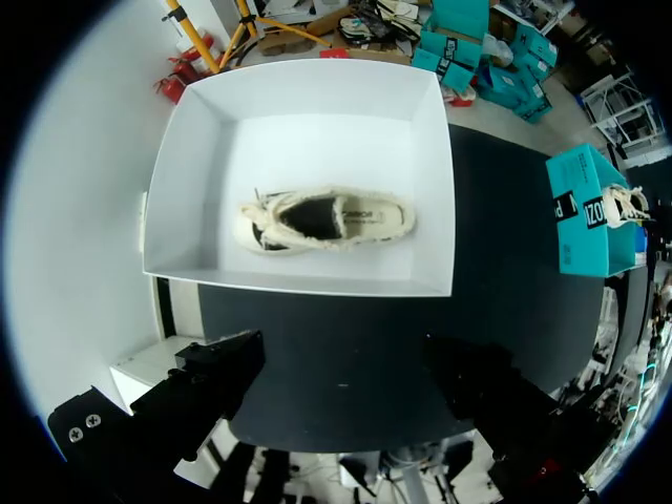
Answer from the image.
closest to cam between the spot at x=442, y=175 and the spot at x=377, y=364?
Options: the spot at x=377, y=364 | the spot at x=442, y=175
the spot at x=442, y=175
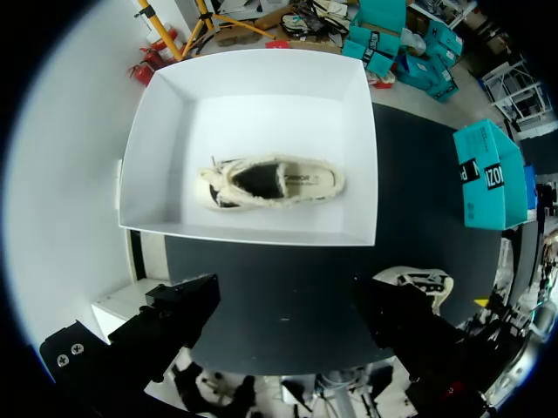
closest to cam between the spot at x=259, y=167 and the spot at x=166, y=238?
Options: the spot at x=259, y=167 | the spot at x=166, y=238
the spot at x=259, y=167
